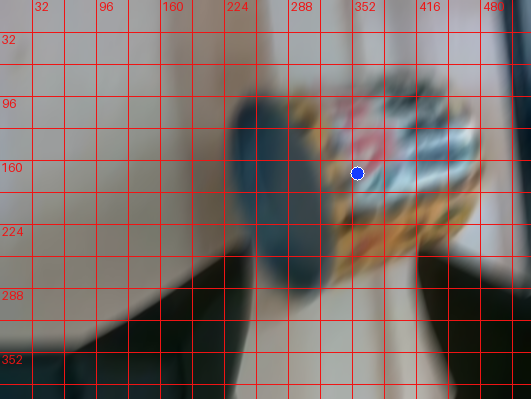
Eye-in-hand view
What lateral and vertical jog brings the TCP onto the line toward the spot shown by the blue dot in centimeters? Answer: Shift 0.7 centimeters to the right and 2.2 centimeters up.
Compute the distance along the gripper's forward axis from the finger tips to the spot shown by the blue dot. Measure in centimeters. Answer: Around 0.9 centimeters to go.
